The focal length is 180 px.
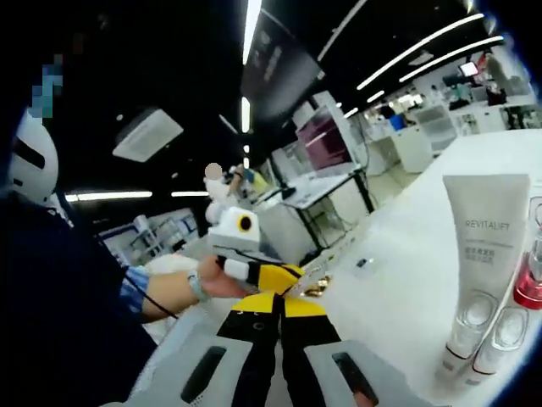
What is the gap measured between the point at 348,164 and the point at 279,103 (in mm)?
387

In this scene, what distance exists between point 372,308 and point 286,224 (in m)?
1.682

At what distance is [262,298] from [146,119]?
8.382 ft

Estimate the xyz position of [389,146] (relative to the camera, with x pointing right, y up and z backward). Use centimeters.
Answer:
(206.9, 124.7, -283.2)

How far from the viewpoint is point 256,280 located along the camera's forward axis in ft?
0.611

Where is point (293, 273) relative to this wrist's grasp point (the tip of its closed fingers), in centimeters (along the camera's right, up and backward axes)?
(0.2, -1.5, -6.6)

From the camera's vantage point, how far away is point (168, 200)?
4.114 m

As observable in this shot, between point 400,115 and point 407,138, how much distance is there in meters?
0.423

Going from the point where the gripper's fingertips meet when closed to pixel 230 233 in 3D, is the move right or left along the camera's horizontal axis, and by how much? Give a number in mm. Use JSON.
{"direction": "left", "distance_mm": 84}

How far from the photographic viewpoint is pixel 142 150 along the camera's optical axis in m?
2.029

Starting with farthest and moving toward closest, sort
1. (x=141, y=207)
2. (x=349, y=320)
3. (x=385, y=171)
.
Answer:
(x=141, y=207) → (x=385, y=171) → (x=349, y=320)

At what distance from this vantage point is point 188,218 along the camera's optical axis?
4.325 metres

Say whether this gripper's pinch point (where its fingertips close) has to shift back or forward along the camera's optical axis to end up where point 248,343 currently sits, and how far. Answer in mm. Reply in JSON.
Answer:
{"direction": "back", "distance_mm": 75}

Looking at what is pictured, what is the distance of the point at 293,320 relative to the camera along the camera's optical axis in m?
0.073

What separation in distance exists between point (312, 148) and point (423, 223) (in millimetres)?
601

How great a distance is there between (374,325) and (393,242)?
200mm

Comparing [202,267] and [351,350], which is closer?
[351,350]

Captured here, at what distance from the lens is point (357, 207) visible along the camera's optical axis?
187.2cm

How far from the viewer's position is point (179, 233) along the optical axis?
4.208m

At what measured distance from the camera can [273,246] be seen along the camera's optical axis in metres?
1.964

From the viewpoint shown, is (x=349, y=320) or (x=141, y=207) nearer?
(x=349, y=320)

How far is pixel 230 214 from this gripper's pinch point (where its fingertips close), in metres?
0.165

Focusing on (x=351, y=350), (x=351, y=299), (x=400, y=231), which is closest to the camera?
(x=351, y=350)

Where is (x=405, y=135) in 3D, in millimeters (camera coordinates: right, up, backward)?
(1855, 1137, -2037)

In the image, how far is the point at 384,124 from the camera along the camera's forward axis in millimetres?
2378

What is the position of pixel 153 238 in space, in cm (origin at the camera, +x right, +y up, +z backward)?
(-336.7, -72.3, -382.7)

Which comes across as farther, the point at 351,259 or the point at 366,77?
the point at 366,77
